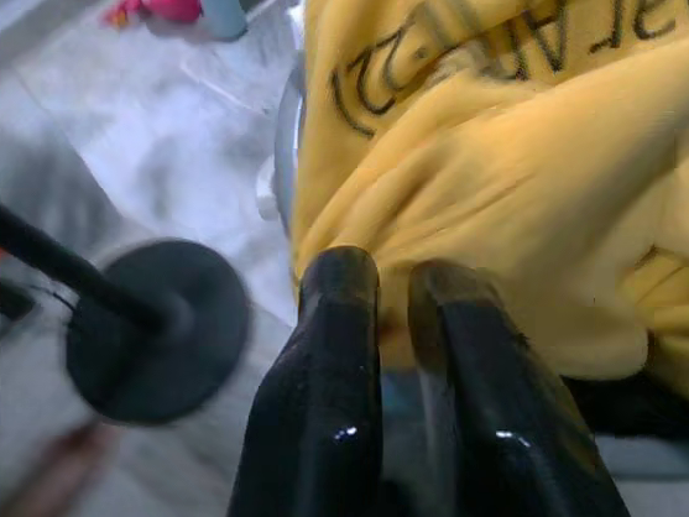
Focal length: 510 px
camera to the surface at (181, 118) distance pls 38.9 inches
What's the distance from my viewpoint to the surface at (324, 273)? 3.5 inches
Give me the range from the camera to the surface at (619, 245). 5.1 inches
Camera-to-surface at (459, 41) range? 5.1 inches
